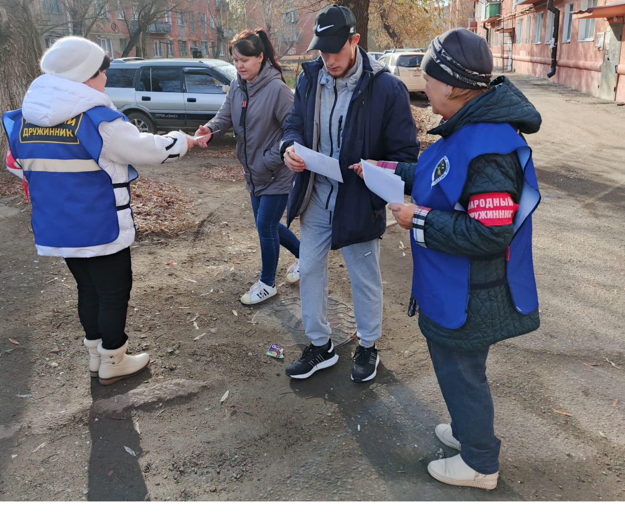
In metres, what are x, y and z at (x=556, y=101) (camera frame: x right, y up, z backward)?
(7.49, 4.95, -16.43)

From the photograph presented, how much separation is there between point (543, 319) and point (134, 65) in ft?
33.3

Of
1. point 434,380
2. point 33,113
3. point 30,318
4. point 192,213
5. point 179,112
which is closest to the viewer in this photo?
point 33,113

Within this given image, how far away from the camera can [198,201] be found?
270 inches

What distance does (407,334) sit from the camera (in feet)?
12.2

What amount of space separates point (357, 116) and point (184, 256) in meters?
2.83

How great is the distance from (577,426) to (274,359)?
174 centimetres

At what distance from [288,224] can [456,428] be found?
1.76 m

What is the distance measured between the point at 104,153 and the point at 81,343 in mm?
1546

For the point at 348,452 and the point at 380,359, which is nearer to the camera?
the point at 348,452

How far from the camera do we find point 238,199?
7.03m

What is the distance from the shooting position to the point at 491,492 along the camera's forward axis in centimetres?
233

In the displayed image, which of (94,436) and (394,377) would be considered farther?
(394,377)

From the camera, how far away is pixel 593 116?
13203 millimetres

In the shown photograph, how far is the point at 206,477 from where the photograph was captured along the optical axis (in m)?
2.44

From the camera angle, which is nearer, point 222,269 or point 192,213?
point 222,269

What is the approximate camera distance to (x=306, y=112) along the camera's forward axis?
2.90 m

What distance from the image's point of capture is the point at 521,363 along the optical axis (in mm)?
3329

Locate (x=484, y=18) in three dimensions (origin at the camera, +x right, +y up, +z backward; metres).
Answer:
(12.94, 18.35, -39.89)

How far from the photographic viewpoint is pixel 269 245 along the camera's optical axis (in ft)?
13.2

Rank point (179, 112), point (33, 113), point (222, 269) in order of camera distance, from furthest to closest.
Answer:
point (179, 112) → point (222, 269) → point (33, 113)

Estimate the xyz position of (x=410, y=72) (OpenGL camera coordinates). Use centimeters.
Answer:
(328, 638, -1783)

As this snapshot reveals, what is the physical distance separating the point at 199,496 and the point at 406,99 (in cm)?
214
